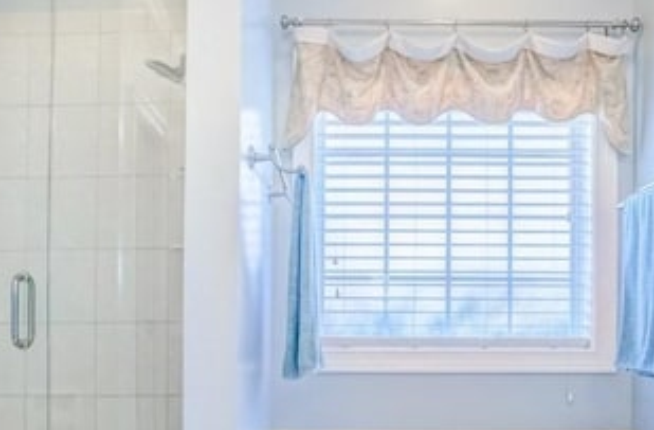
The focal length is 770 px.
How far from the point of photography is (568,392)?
3.02 meters

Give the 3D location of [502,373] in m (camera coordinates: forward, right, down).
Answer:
(3.01, 0.69, 0.63)

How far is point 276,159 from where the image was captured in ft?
8.41

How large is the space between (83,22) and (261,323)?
4.13 feet

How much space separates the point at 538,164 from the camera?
3.14 m

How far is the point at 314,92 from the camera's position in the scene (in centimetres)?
304

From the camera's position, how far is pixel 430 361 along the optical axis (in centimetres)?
301

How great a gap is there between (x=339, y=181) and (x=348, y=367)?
75cm

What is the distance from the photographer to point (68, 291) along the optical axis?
2.75 m

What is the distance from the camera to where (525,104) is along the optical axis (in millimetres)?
3071

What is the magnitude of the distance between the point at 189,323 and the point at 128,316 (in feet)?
2.79

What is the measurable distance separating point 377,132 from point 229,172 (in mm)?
1176

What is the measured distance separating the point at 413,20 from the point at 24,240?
1.71 metres

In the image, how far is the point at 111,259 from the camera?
2793 millimetres

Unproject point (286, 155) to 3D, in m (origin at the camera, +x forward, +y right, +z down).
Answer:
(3.01, -0.16, -0.22)

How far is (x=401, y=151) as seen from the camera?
3125mm

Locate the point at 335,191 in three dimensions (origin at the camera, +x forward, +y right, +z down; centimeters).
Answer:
(312, 3, -9)

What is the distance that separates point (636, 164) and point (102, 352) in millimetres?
2185
